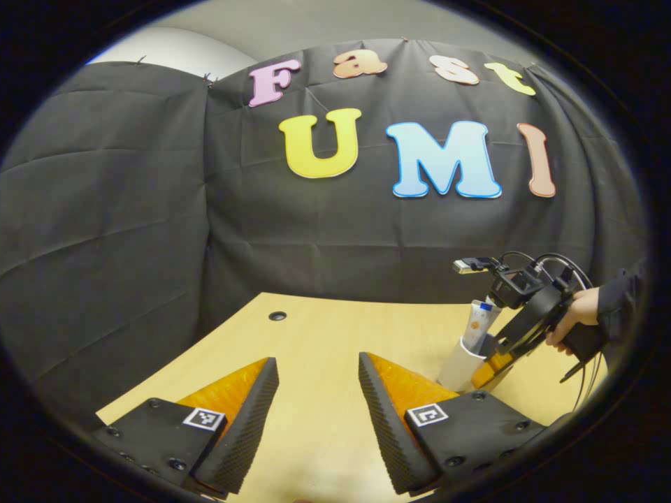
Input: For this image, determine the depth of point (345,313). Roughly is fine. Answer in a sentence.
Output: It's roughly 68 centimetres from the lens.
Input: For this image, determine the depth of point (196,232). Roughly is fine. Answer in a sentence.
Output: It's roughly 97 centimetres from the lens.
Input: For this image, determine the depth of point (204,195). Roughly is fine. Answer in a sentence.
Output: It's roughly 101 centimetres from the lens.
